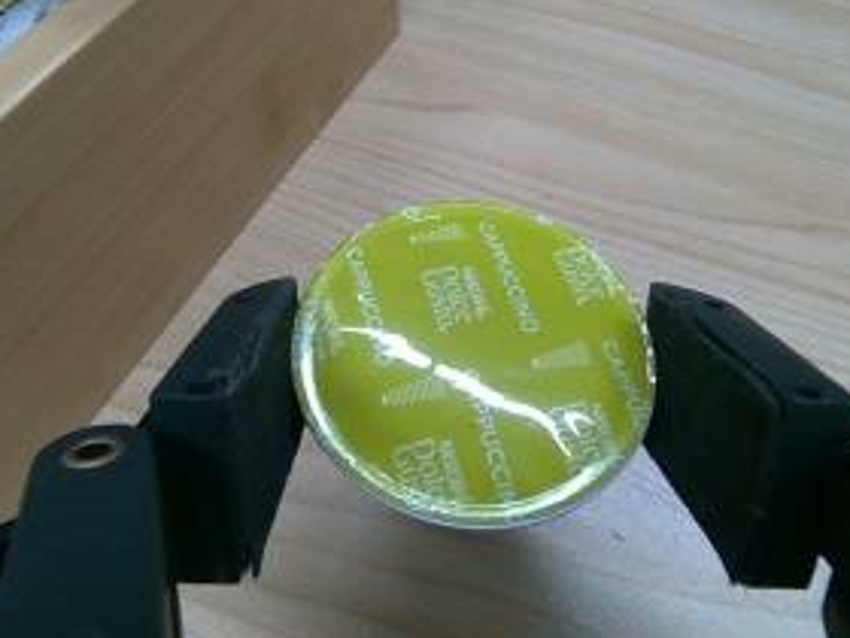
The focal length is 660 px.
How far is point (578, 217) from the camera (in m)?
0.186
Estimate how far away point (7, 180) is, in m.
0.112
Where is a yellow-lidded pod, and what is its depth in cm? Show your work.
Position in the image: (475, 369)
Edges: (295, 366), (651, 366)
Span in the image = 651 - 295 = 356 px
Actual span ≈ 4.5 cm
Distance from the camera = focal length × actual span / span in the image = 660 × 4.5 / 356 = 8.3 cm
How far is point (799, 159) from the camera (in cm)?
19.5
